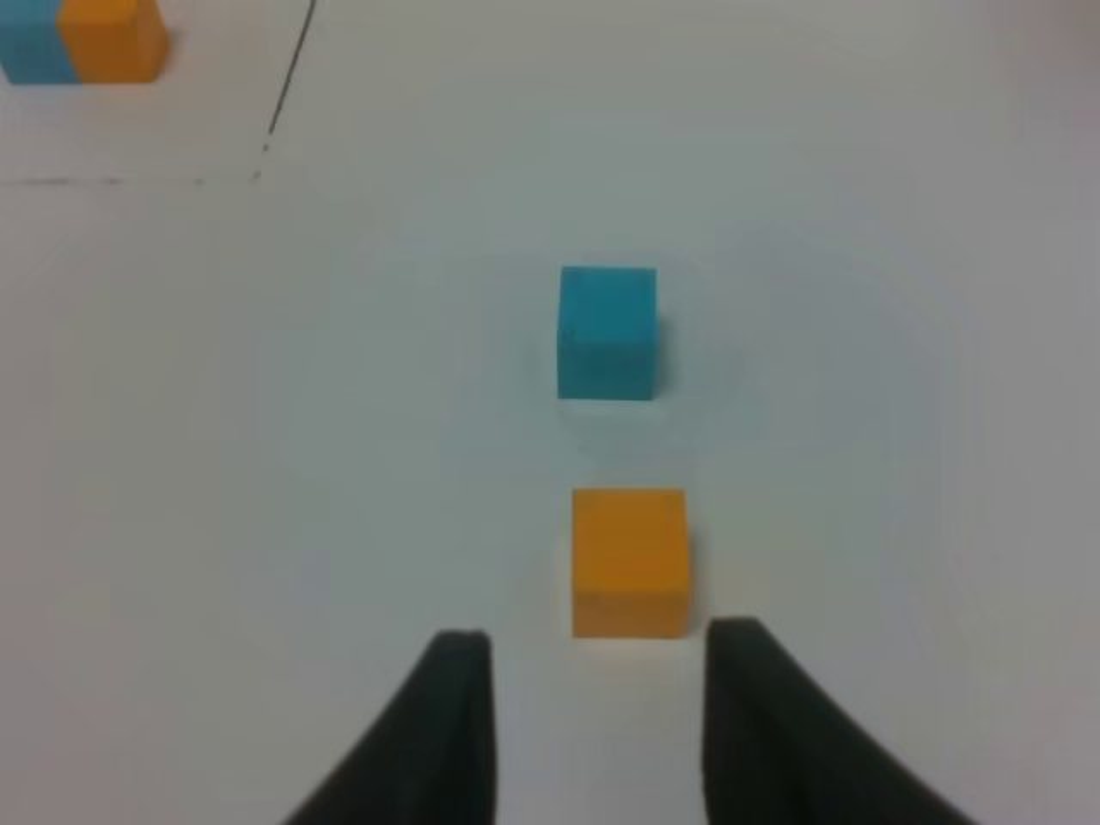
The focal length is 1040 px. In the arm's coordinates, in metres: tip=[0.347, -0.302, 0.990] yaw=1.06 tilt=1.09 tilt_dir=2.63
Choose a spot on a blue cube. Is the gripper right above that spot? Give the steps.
Blue cube: pixel (607, 332)
Spot straight below the gripper: below the picture
Gap right in the picture ≈ 0.028 m
Gap up in the picture ≈ 0.232 m
Picture right, in the arm's axes = (cos(yaw), sin(yaw)) = (cos(1.06), sin(1.06)) = (0.489, 0.872)
Picture up, in the arm's axes = (-sin(yaw), cos(yaw)) = (-0.872, 0.489)
Move = gap right × picture right + gap up × picture up = 0.028 × (0.489, 0.872) + 0.232 × (-0.872, 0.489) = (-0.189, 0.138) m
New position = tip + move = (0.347, -0.302) + (-0.189, 0.138) = (0.158, -0.164) m
Length of the move = √((-0.189)² + 0.138²) = 0.234 m
Lined up (within 0.02 m)? 0.234 ≥ 0.02, so no
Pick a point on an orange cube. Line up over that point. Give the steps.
Orange cube: pixel (629, 561)
Spot straight below the gripper: below the picture
Gap right in the picture ≈ 0.031 m
Gap up in the picture ≈ 0.133 m
Picture right, in the arm's axes = (cos(yaw), sin(yaw)) = (cos(1.06), sin(1.06)) = (0.489, 0.872)
Picture up, in the arm's axes = (-sin(yaw), cos(yaw)) = (-0.872, 0.489)
Move = gap right × picture right + gap up × picture up = 0.031 × (0.489, 0.872) + 0.133 × (-0.872, 0.489) = (-0.101, 0.092) m
New position = tip + move = (0.347, -0.302) + (-0.101, 0.092) = (0.246, -0.210) m
Length of the move = √((-0.101)² + 0.092²) = 0.137 m
Lined up before the move (within 0.02 m)? 0.137 ≥ 0.02, so no
